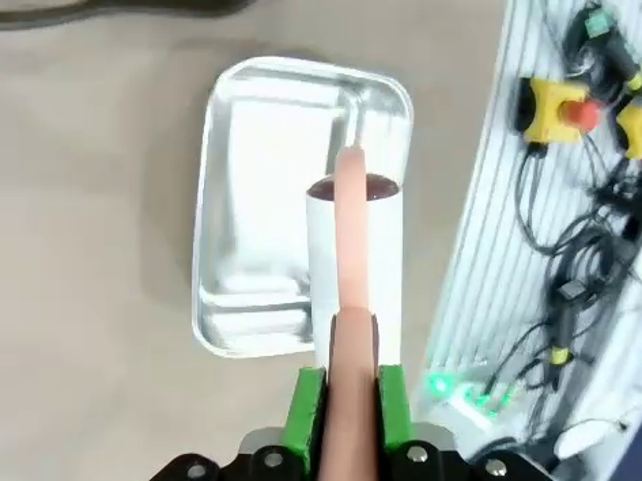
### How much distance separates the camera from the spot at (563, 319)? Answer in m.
Roughly 0.740 m from the viewpoint.

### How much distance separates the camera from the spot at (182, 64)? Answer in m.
Roughly 0.286 m from the viewpoint.

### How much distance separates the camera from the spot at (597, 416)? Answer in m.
Roughly 0.955 m from the viewpoint.

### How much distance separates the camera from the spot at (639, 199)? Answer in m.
Roughly 0.741 m from the viewpoint.

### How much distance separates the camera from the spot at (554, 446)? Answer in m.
Roughly 0.969 m from the viewpoint.

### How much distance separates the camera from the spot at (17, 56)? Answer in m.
Roughly 0.240 m from the viewpoint.

